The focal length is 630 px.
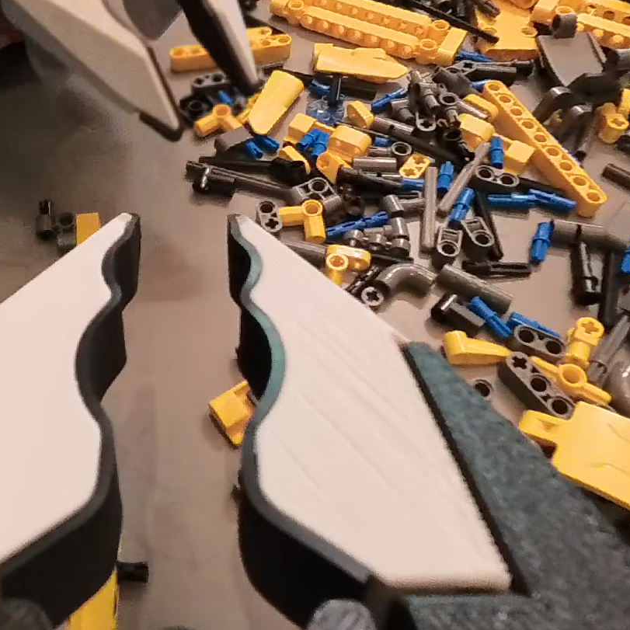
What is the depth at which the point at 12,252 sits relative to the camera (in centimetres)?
21.5

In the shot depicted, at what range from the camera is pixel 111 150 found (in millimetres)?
247

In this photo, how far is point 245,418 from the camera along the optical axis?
189 mm

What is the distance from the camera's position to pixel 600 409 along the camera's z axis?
0.20 m

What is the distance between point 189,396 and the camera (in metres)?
0.20

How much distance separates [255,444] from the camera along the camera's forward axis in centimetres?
8.0

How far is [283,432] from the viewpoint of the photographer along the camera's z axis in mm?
82

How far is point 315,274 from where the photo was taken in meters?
0.11
